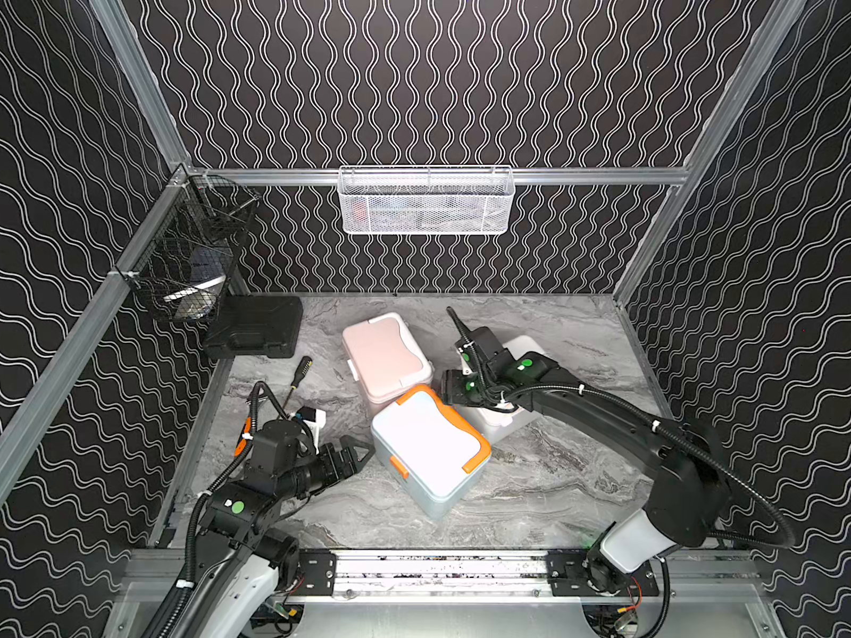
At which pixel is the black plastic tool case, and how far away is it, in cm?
(273, 324), 109.3 cm
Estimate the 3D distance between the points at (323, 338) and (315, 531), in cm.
50.7
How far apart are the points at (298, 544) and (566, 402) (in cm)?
52.2
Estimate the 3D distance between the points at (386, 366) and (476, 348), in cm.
29.4
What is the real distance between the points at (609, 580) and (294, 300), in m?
0.973
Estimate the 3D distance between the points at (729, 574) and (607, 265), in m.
0.792
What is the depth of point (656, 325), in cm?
109.4
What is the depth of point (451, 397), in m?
0.737
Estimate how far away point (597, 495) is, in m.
0.855
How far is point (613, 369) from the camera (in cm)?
106.6
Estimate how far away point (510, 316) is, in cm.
118.8
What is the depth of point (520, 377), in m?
0.585
